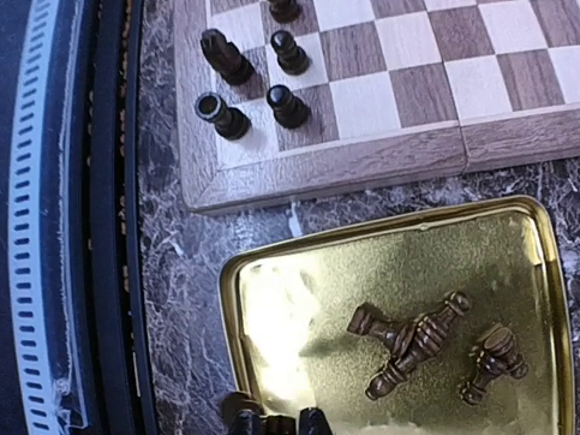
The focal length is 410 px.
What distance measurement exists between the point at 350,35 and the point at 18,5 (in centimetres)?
32.4

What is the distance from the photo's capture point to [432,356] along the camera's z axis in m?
0.18

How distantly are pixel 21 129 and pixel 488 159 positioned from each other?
32.3 centimetres

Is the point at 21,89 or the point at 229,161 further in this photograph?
the point at 21,89

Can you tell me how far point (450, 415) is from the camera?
188 mm

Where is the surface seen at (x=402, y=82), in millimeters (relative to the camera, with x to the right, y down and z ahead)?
(55, -65, 187)

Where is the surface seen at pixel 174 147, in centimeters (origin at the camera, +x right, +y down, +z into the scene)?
(-7.0, -4.3, 24.1)

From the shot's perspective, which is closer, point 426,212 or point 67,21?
point 426,212

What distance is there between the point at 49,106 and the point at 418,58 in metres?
0.26

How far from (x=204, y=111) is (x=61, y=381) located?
0.21 m

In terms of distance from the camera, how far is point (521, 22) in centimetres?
17.2

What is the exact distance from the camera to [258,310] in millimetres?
216

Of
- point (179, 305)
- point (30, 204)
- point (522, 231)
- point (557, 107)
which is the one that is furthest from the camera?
point (30, 204)

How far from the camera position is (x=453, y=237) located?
19.8 cm

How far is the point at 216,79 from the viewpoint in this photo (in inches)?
8.32

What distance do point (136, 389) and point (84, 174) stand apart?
14.9 cm

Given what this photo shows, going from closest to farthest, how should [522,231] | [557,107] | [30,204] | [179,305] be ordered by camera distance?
[557,107], [522,231], [179,305], [30,204]

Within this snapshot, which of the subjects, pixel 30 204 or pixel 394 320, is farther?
pixel 30 204

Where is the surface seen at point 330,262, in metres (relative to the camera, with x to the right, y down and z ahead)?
(0.021, 0.023, 0.210)

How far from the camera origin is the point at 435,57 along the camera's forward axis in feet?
0.60

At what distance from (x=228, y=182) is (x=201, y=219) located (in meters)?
0.04

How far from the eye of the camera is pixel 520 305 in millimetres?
187

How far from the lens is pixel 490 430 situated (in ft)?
0.60
